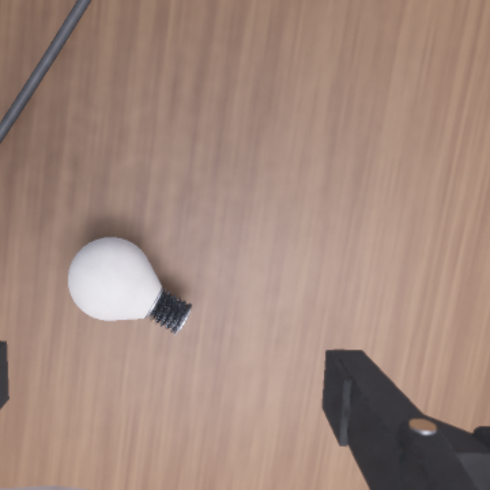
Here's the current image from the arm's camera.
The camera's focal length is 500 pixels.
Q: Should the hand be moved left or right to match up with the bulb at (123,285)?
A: My answer: left.
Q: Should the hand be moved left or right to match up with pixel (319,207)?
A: My answer: right.
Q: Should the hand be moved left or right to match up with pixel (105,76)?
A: My answer: left.
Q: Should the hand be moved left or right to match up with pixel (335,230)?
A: My answer: right.
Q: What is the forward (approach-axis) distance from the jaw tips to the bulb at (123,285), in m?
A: Looks like 0.076 m.
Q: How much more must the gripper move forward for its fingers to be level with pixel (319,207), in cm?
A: Roughly 11.5 cm ahead of the tips.
